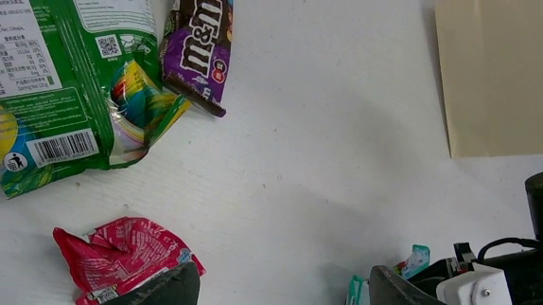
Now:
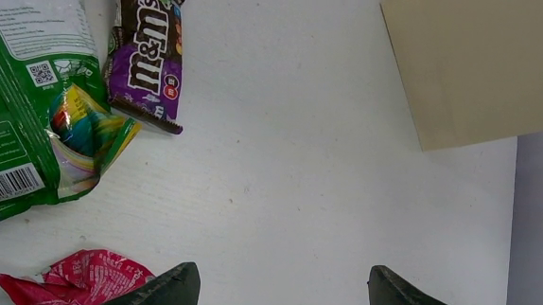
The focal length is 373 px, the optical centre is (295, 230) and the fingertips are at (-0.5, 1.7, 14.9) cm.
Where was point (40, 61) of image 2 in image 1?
[108, 35]
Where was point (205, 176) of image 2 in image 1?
[242, 160]
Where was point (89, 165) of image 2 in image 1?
[140, 136]
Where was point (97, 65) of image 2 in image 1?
[156, 44]
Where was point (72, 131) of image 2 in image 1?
[129, 102]
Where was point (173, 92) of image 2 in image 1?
[220, 76]
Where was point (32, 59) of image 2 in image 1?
[101, 32]
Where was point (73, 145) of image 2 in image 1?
[128, 115]
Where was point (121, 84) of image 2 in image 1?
[174, 64]
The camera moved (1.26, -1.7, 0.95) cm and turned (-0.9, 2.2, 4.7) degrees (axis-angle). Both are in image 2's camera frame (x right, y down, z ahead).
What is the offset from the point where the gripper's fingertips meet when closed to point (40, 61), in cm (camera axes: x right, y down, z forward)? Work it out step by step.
Match in image 1: (108, 35)
Lens distortion: small
With the camera's turn undone = (108, 35) rotated by (0.9, -2.2, -4.7) degrees = (72, 40)
Disparity in x = 72 - 40 = 32 px
Pixels from centre = 72 - 295 = -223 px
Depth = (focal length * move right - pixels from centre * move ahead) / disparity = (373 * 1.26 - (-223) * 0.95) / 32 = (469.98 - (-211.85)) / 32 = 681.83 / 32 = 21.3 cm
Right of the camera: about -14.8 cm
Down from the camera: about -9.8 cm
From the fingertips = (right, down, depth) - fingertips = (-14.8, -9.8, 21.3) - (-0.5, 1.7, 14.9) = (-14.3, -11.5, 6.4) cm
Between the fingers? no
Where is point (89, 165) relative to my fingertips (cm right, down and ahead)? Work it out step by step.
Match in image 1: (140, 136)
Lens distortion: small
With the camera's turn undone = (140, 136) rotated by (0.9, -2.2, -4.7) degrees = (115, 142)
Disparity in x = 115 - 89 = 26 px
Pixels from centre = 115 - 295 = -180 px
Depth = (focal length * move right - pixels from centre * move ahead) / disparity = (373 * 1.26 - (-180) * 0.95) / 26 = (469.98 - (-171)) / 26 = 640.98 / 26 = 24.7 cm
Right of the camera: about -13.8 cm
Down from the camera: about -4.4 cm
From the fingertips = (right, down, depth) - fingertips = (-13.8, -4.4, 24.7) - (-0.5, 1.7, 14.9) = (-13.3, -6.1, 9.8) cm
Between the fingers? no
